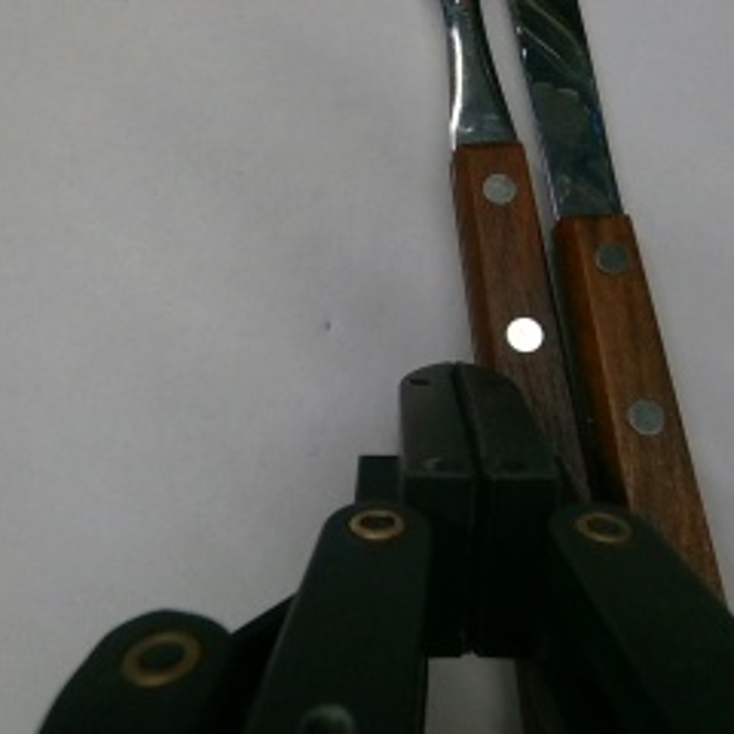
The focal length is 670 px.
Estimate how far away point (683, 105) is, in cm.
12.8
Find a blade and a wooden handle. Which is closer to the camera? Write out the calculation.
Blade: pixel (539, 29), depth ≈ 12.9 cm
Wooden handle: pixel (634, 420), depth ≈ 9.4 cm
Comparison: 9.4 < 12.9
Closer: wooden handle
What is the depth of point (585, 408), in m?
0.094
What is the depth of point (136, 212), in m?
0.120
